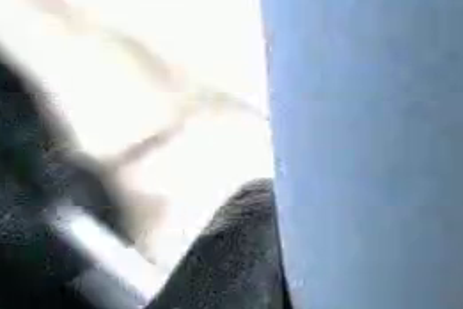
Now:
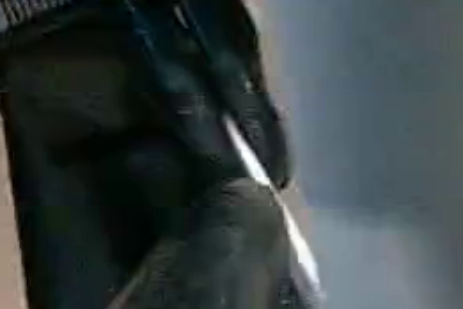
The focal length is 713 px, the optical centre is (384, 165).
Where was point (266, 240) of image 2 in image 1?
on the gripper
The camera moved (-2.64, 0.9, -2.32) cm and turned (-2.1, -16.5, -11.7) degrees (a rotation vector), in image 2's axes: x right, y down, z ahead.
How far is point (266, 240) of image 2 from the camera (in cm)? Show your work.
Match in image 1: it moves with the camera, so can't triangulate
Depth ≈ 8.8 cm
